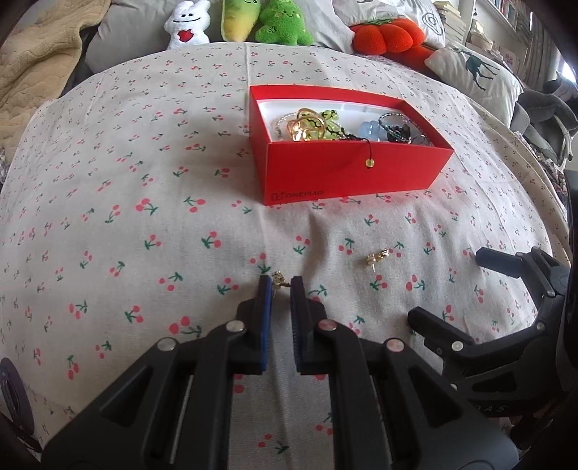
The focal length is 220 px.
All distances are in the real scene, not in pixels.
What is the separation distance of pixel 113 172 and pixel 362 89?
0.392 m

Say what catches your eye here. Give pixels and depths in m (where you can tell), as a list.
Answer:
- open red box (346, 173): 0.152 m
- orange plush pumpkin (388, 34)
- beige blanket (36, 68)
- small gold earring (278, 279): 0.123 m
- dark beaded bracelet (397, 126)
- yellow bead (369, 163): 0.136 m

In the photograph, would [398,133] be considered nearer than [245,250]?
No

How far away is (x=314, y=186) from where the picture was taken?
15.6 centimetres

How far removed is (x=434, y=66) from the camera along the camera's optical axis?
49.3cm

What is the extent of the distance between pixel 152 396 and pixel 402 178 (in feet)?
0.694

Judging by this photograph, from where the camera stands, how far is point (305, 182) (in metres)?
0.151

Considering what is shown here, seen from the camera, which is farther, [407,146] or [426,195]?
[426,195]

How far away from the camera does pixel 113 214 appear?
0.133m

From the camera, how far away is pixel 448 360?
0.074 meters

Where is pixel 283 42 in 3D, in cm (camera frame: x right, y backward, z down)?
(0.9, -43.8, -49.1)

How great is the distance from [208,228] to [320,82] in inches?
11.61

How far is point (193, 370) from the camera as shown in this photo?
0.198ft

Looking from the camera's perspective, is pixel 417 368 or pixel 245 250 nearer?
pixel 417 368

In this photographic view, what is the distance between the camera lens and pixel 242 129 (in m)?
0.210

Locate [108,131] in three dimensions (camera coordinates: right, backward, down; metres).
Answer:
(-0.217, -0.201, -0.122)

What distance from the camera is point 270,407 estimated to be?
3.23 inches

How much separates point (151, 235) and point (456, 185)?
1.019ft
